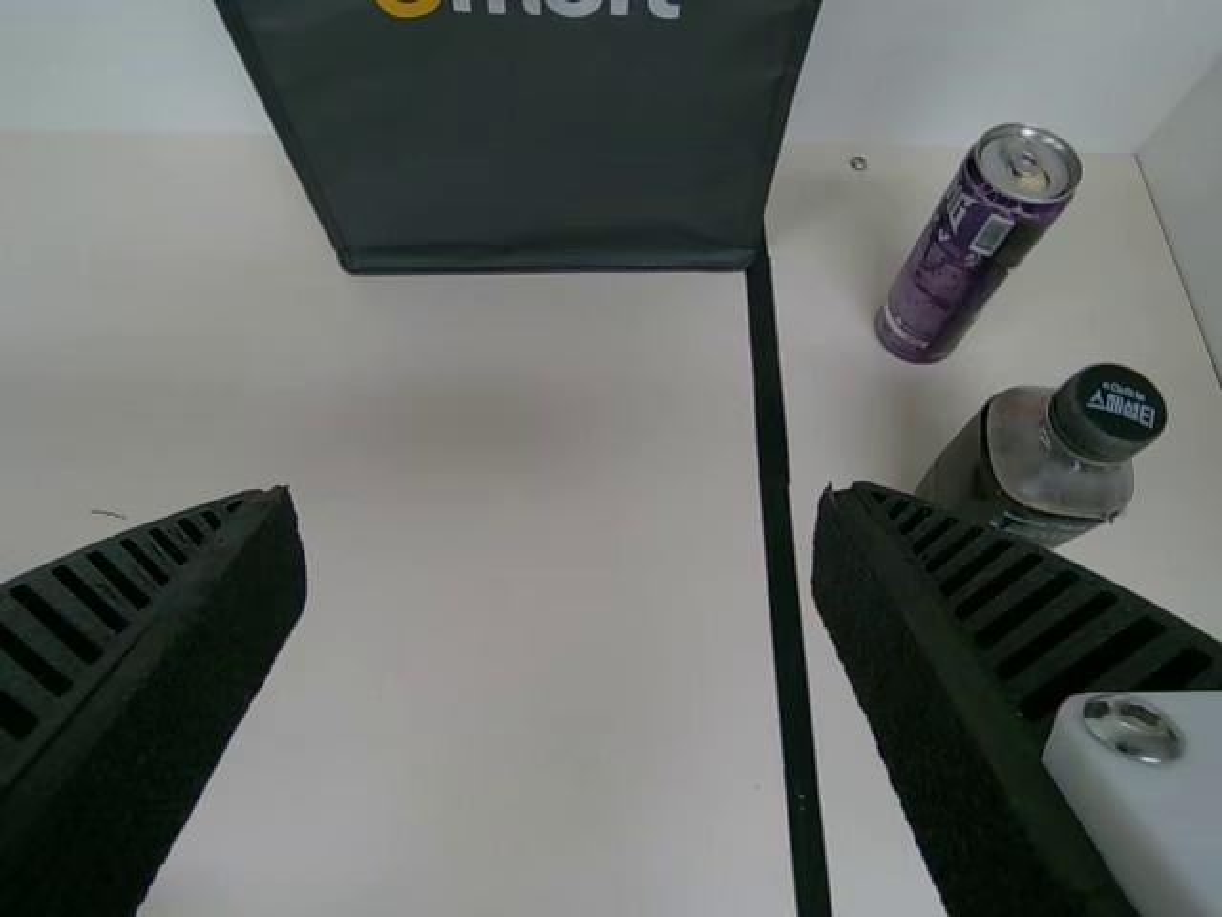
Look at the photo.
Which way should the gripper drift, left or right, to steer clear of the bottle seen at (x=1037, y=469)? Left
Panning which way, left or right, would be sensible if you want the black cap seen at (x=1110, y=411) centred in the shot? Right
